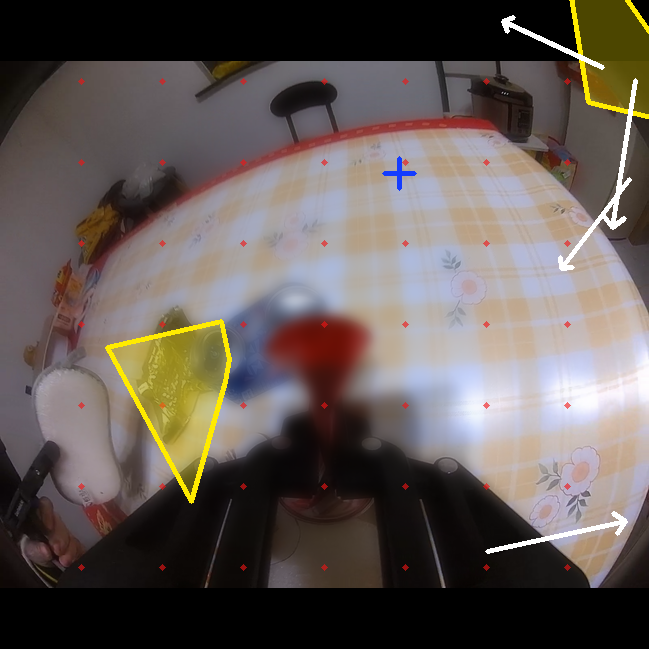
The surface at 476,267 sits 17.2 cm from the camera.
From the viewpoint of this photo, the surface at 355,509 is 8.4 cm away.
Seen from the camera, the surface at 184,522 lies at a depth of 4.1 cm.
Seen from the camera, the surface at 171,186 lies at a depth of 93.6 cm.
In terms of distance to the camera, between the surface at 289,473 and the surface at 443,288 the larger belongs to the surface at 443,288.
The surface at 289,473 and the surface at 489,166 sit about 34.5 cm from each other.
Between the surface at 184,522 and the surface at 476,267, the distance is 22.9 cm.
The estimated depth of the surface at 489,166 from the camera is 19.9 cm.
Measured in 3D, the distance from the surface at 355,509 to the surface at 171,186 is 141.5 cm.
